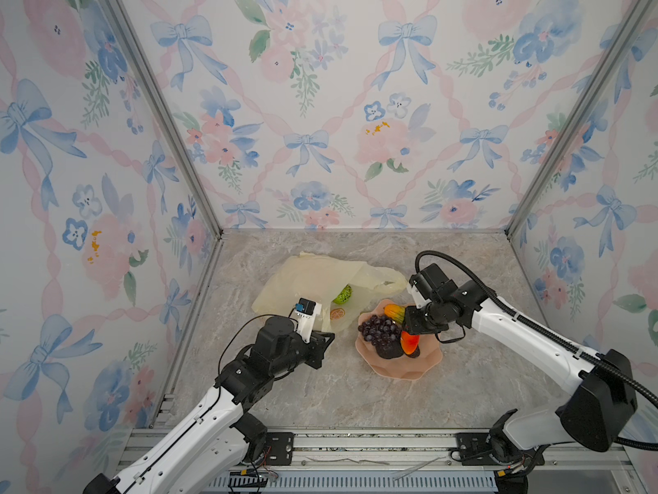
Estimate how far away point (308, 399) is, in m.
0.836
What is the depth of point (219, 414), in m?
0.502
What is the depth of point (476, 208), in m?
1.217
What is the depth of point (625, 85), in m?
0.777
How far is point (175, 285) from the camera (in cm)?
99.1
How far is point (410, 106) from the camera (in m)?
0.921
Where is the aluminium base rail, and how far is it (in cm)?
(433, 460), 74.4 cm
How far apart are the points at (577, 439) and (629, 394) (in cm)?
10.0
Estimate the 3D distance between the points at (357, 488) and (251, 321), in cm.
46.2
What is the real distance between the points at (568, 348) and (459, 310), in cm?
17.2
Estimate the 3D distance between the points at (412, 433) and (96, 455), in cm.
72.5
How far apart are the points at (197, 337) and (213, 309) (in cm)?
10.1
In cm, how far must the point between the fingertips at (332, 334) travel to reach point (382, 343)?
17.5
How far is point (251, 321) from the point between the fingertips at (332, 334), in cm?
21.3
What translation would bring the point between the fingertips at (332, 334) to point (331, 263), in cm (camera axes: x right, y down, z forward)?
-1.1, -17.7, 14.1
